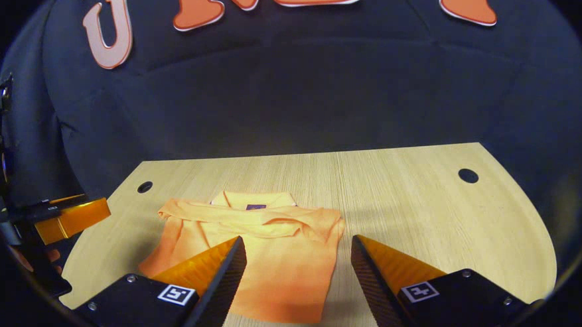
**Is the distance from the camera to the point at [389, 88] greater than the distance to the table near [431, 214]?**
Yes

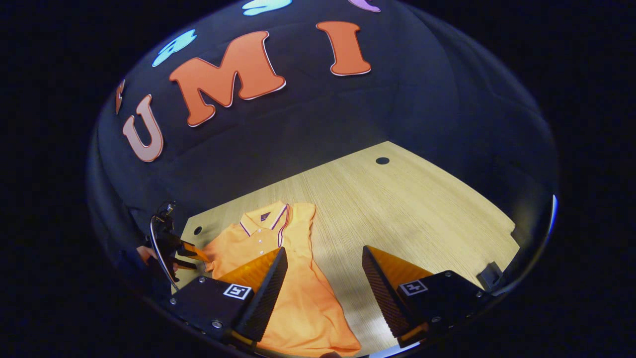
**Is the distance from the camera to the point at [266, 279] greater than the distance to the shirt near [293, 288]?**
No

